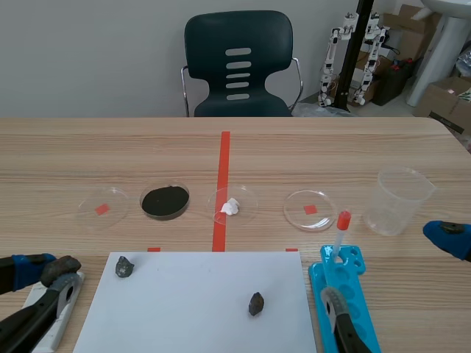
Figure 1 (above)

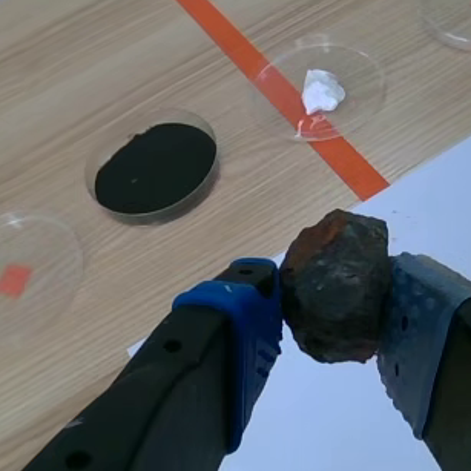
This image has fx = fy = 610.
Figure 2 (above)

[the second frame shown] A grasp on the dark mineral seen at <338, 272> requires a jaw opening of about 2 cm.
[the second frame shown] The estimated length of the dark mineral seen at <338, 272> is 3 cm.
